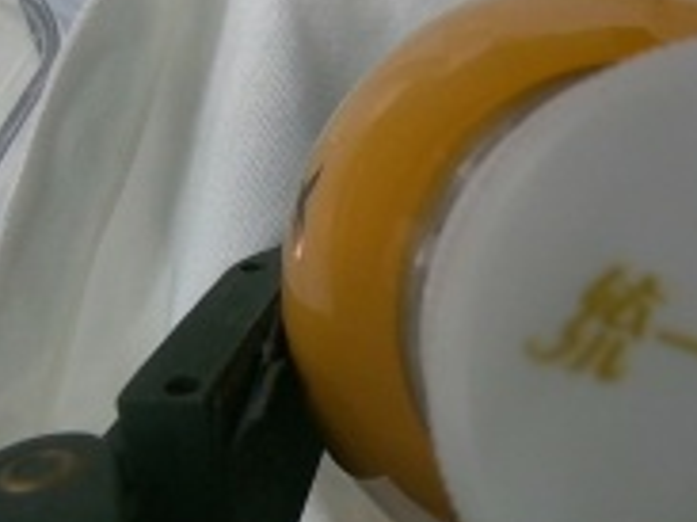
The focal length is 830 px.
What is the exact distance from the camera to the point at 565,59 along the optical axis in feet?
0.242

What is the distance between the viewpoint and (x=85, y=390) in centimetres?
18.1

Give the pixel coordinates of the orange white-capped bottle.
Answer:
(603, 341)

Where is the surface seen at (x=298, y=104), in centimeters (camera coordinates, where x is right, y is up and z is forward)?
(-0.8, 2.7, 14.7)

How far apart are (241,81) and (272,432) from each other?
7.9cm

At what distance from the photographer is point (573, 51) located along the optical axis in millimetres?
74

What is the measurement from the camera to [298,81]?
14.7cm

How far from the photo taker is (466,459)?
0.049m

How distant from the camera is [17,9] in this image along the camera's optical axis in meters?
0.222

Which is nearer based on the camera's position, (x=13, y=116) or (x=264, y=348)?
(x=264, y=348)

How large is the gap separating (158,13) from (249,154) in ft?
0.097

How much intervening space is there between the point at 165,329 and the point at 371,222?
124 mm

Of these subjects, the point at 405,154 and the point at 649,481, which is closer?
the point at 649,481

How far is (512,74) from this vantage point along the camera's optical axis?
74mm

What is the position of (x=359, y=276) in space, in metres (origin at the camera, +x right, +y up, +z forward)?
(0.001, -0.001, 0.077)

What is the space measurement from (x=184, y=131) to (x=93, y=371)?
53 mm

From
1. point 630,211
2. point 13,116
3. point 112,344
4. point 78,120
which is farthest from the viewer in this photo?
point 13,116

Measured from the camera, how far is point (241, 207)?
14.8cm
